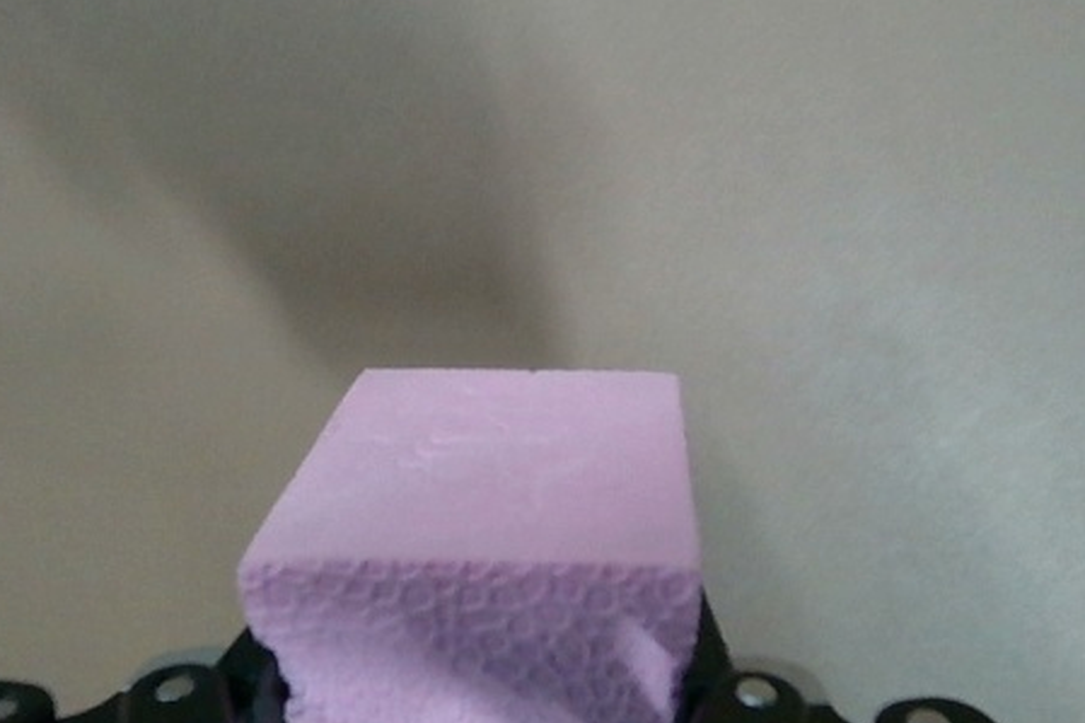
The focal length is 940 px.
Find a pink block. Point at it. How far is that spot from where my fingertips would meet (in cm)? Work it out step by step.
Where the fingertips would meet: pixel (497, 635), depth ≈ 16.4 cm
Pink block: pixel (470, 574), depth ≈ 11.6 cm
Forward = object depth - fingertip depth = 11.6 - 16.4 = -4.8 cm
Right of the fingertips ≈ 0.0 cm
Down from the fingertips ≈ -2.6 cm
Distance = sqrt(forward^2 + right^2 + down^2) = sqrt((-4.8)^2 + 0.0^2 + (-2.6)^2) = 5.5 cm
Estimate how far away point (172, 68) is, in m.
0.250
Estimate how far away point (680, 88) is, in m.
0.242
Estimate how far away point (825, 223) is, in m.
0.247
